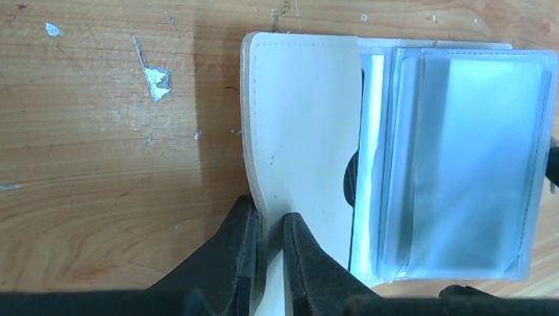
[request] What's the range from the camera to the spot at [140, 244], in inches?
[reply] Depth: 5.2 in.
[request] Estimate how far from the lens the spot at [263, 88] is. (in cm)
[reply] Roughly 13.2 cm from the viewpoint.
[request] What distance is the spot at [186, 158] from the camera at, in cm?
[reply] I'd estimate 13.6 cm.
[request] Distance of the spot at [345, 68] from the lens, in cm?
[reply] Roughly 15.5 cm from the viewpoint.
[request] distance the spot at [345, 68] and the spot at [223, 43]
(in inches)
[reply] Roughly 1.7 in.
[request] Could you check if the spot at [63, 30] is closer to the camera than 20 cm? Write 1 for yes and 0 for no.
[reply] 1
